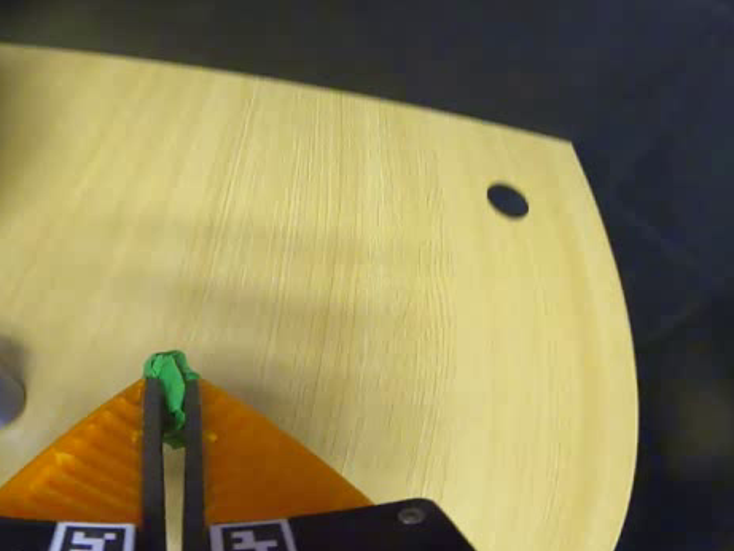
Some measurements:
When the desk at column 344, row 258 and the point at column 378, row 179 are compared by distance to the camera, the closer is the desk at column 344, row 258.
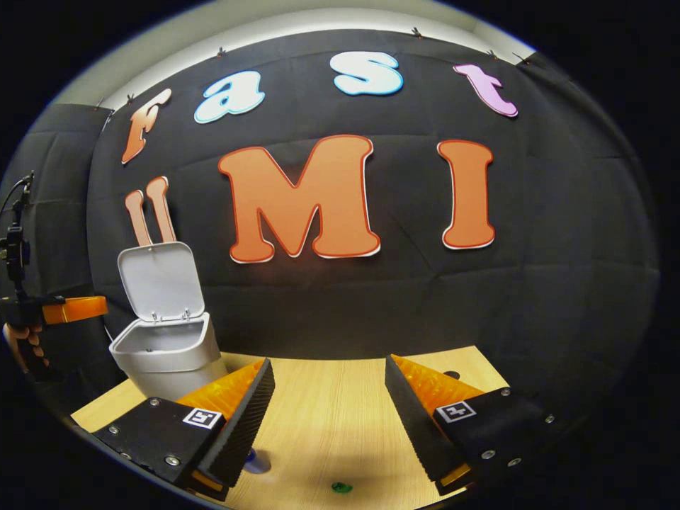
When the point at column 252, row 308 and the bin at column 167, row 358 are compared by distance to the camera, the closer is the bin at column 167, row 358.
